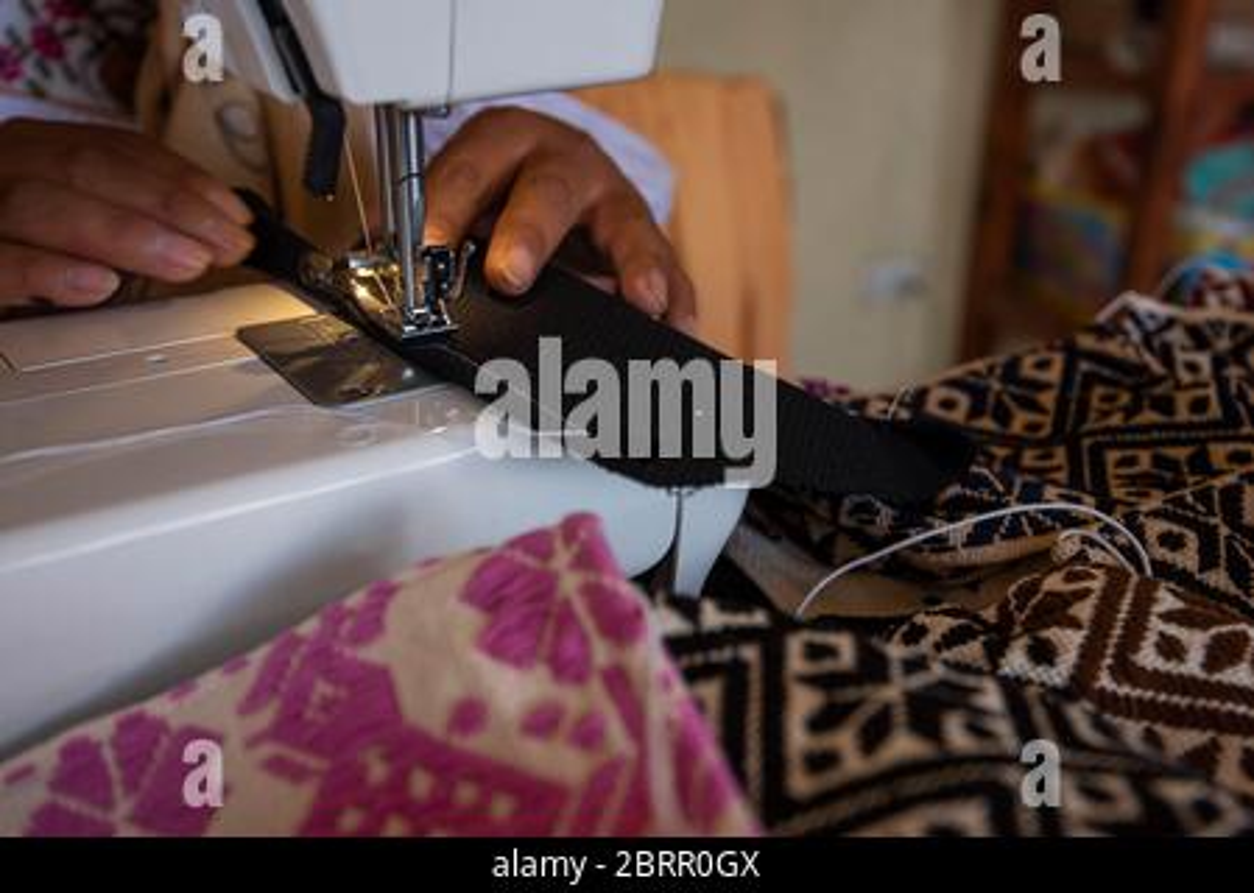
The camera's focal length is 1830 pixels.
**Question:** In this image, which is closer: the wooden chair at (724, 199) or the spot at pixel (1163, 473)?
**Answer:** The spot at pixel (1163, 473) is the nearer one.

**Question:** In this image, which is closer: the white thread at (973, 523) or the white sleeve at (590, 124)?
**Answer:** The white thread is the nearer one.

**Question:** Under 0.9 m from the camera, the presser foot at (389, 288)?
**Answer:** yes

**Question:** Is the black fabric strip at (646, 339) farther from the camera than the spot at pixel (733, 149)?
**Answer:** no

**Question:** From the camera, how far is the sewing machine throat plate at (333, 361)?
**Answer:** Its depth is about 60.4 cm.

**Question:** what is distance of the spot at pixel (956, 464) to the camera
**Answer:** Its depth is about 60.7 cm.

